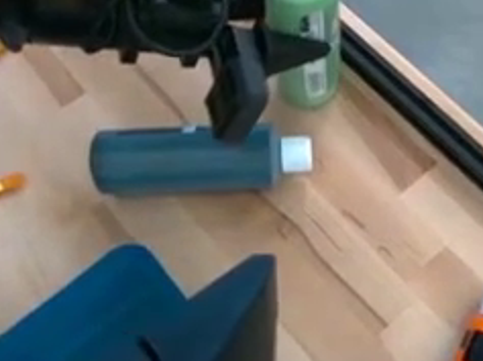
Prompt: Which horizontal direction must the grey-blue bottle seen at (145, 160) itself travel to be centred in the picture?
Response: Right.

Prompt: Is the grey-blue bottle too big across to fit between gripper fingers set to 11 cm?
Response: No.

